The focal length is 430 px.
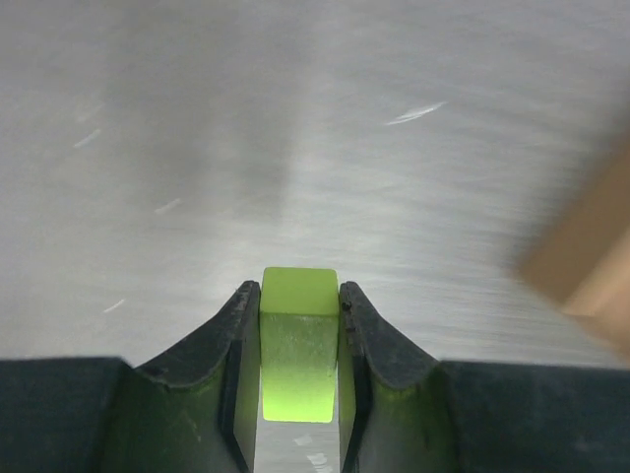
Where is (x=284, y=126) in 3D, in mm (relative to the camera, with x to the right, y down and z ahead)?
(-18, -64, 249)

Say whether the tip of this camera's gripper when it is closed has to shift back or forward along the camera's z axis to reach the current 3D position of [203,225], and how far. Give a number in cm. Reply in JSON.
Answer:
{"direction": "forward", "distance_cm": 10.8}

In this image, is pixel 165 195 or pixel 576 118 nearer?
pixel 165 195

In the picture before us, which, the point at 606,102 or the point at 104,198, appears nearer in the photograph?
the point at 104,198

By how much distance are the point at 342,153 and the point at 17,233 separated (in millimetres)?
195

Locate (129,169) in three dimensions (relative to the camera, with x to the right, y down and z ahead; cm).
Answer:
(-10.6, -3.8, 23.9)

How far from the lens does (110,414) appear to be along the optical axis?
1.44 inches

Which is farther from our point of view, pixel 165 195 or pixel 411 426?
pixel 165 195

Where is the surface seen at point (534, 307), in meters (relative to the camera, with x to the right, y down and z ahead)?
(0.167, 0.055, 0.328)

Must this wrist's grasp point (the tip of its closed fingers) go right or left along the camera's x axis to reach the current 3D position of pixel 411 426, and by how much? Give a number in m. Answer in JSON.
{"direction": "right", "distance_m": 0.018}

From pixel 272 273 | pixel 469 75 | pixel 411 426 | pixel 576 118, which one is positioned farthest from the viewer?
pixel 576 118

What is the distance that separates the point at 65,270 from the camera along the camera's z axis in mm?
249

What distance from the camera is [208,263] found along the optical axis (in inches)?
10.45

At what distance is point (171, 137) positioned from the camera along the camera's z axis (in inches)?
9.38

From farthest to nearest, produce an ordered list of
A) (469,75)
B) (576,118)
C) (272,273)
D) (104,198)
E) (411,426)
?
(576,118) → (469,75) → (104,198) → (272,273) → (411,426)

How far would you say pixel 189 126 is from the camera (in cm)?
23.8

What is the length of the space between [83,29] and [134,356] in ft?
0.639

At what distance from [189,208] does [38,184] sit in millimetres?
83

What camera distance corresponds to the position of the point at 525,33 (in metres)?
0.261

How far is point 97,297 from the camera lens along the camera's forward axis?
0.258 meters

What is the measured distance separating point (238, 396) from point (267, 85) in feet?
0.642

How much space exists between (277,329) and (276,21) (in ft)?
0.588

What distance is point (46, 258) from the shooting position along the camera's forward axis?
0.801 feet

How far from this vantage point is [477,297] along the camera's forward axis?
0.314 meters

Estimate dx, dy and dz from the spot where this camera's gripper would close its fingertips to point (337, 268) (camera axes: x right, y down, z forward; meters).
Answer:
(0.021, 0.003, 0.135)

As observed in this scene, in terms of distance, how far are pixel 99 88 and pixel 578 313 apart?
0.305 metres

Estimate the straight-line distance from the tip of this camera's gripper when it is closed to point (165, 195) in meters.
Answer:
0.134
